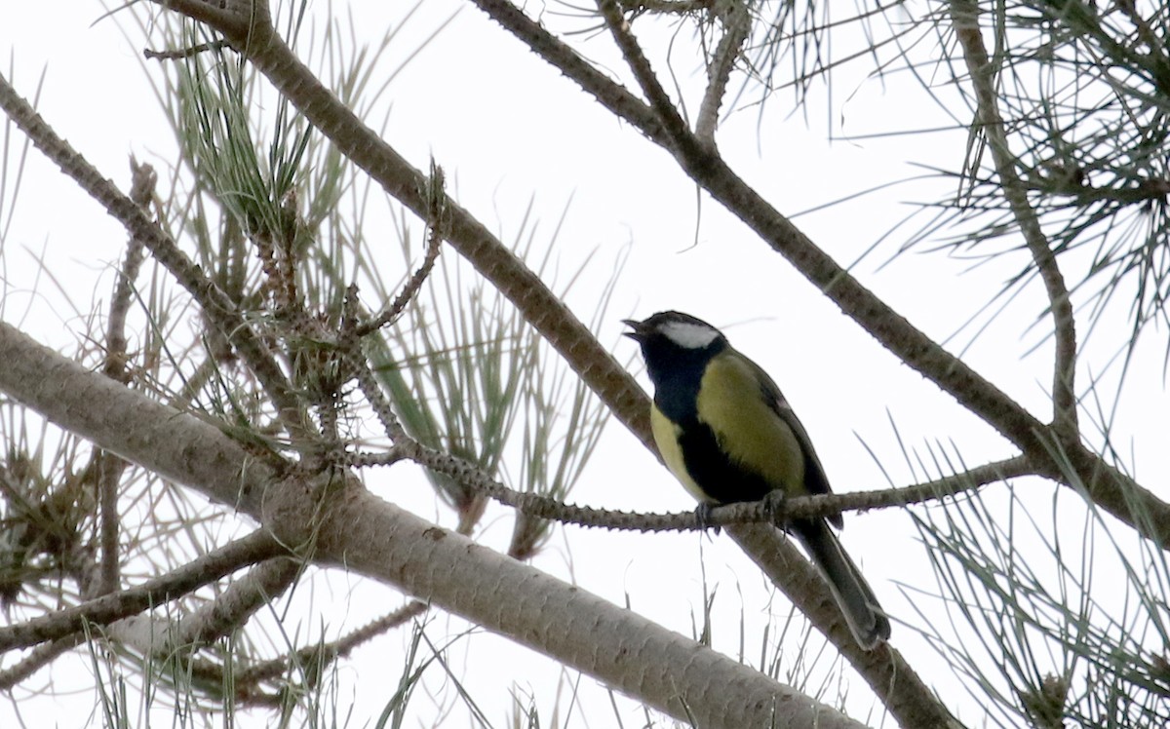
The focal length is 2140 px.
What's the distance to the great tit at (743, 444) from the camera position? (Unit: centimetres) Close to 82.2 centimetres.
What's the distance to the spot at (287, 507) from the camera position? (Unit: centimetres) Close to 70.2 centimetres.
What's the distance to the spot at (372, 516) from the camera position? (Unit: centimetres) Close to 70.2 centimetres.
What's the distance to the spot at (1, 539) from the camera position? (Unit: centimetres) Close to 76.7 centimetres.
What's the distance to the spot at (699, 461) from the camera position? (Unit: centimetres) Close to 82.0 centimetres.
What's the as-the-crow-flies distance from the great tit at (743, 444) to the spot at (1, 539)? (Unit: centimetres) Best guess: 27.8 centimetres.
